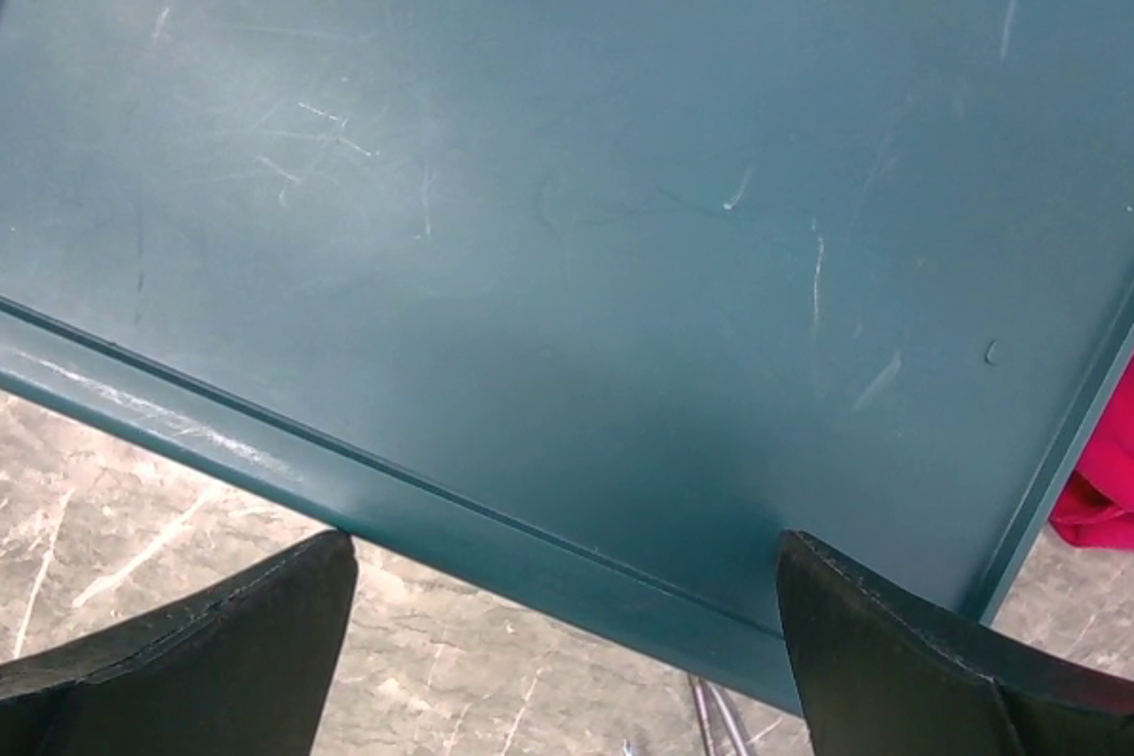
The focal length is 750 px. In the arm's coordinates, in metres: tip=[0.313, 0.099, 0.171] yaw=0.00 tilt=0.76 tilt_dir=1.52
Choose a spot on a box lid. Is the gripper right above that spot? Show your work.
Box lid: at (592, 248)
Spot straight below the gripper: (561, 546)
Offset right in the image ≈ 0.006 m
Offset up in the image ≈ 0.058 m
Image right, in the arm's axes = (cos(yaw), sin(yaw)) = (cos(0.00), sin(0.00)) = (1.000, 0.000)
Image up, in the arm's axes = (-sin(yaw), cos(yaw)) = (0.000, 1.000)
Move = offset right × image right + offset up × image up = 0.006 × (1.000, 0.000) + 0.058 × (0.000, 1.000) = (0.006, 0.058) m
Target = tip + move = (0.313, 0.099) + (0.006, 0.058) = (0.319, 0.157) m
Distance to move = √(0.006² + 0.058²) = 0.058 m
Lined up (within 0.02 m)? 0.058 ≥ 0.02, so no
